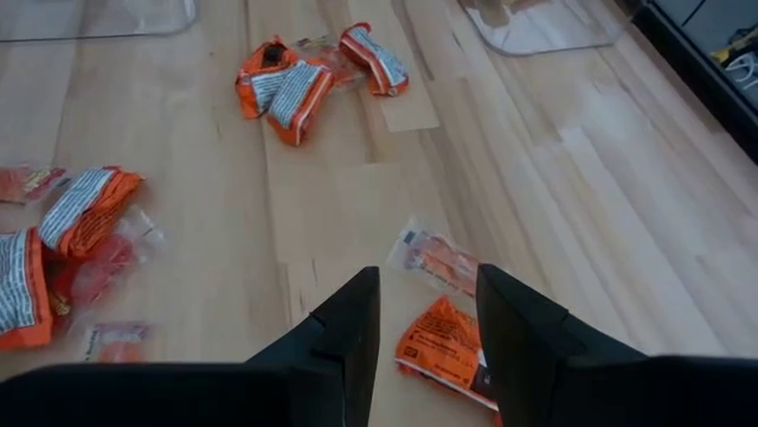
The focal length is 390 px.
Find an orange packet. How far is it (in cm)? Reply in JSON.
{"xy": [438, 354], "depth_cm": 19.9}
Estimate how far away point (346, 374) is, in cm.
6.4
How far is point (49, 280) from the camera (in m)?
0.205
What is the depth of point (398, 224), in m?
0.256
